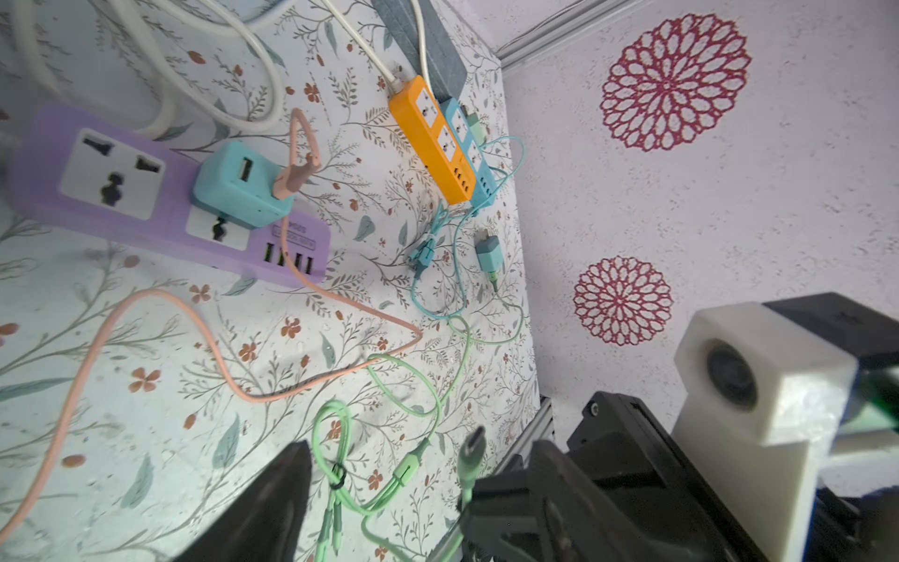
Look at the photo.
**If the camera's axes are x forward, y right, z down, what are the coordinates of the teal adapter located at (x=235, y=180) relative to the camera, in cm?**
16.4, -10.0, -4.8

